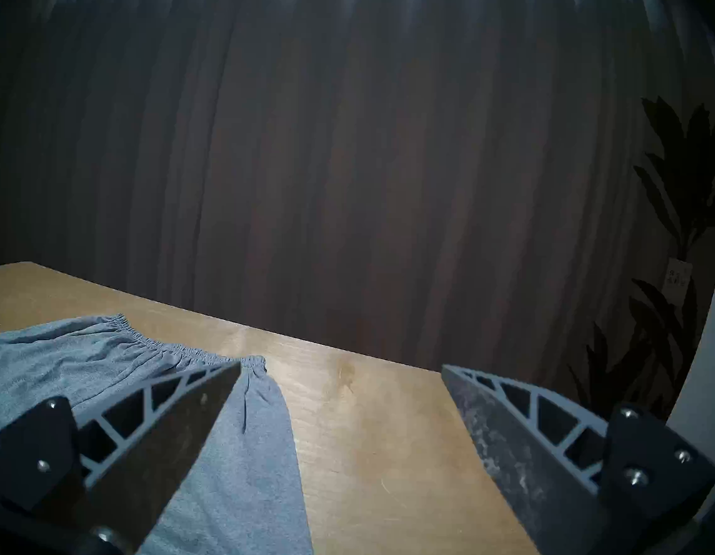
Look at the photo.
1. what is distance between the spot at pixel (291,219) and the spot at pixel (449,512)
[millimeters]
1058
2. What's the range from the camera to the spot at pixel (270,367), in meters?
0.417
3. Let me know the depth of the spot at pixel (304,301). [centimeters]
119.7
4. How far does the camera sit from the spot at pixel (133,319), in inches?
18.2
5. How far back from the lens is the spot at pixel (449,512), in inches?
9.4
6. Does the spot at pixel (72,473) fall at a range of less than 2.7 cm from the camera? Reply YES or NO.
NO
